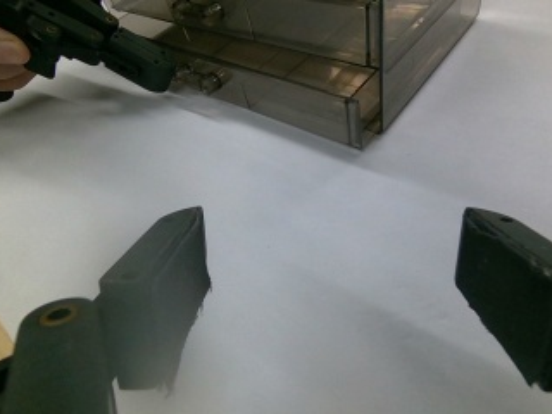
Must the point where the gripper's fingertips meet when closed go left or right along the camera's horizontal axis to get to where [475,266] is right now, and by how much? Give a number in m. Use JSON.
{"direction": "right", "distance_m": 0.032}

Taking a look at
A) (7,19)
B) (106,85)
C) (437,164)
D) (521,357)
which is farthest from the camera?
(106,85)

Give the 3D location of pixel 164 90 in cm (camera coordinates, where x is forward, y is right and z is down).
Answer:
(25.0, -7.3, -7.7)

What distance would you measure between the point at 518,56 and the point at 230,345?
8.77 inches

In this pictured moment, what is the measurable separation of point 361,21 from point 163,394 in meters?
0.168

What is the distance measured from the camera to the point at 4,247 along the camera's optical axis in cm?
20.7

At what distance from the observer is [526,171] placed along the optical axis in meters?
0.161

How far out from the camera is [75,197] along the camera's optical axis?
21.9 centimetres

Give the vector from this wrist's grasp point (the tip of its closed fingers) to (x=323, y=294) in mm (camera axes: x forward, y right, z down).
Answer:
(37, 4, 28)

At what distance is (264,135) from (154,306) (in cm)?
16.1

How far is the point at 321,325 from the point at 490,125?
132 mm

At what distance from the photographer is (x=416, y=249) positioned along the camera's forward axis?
0.494 ft

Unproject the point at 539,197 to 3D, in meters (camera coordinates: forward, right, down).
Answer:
(0.152, 0.112, -0.004)

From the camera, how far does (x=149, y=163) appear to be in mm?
223

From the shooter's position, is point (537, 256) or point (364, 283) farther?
point (364, 283)

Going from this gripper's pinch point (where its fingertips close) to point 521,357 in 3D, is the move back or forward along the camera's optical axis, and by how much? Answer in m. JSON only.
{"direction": "back", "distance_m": 0.037}

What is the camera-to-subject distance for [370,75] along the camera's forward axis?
0.577 feet

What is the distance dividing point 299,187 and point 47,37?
6.39 inches

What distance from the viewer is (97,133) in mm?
254

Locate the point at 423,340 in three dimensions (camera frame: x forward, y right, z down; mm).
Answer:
(129, 52, 47)

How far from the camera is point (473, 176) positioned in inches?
6.53

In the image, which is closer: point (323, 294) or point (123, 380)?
point (123, 380)

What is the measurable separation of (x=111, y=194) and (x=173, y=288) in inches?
6.21

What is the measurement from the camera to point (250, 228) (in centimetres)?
17.6

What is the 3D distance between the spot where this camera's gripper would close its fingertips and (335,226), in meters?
0.056

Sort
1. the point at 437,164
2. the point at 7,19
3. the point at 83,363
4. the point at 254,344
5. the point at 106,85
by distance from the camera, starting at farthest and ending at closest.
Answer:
the point at 106,85
the point at 7,19
the point at 437,164
the point at 254,344
the point at 83,363
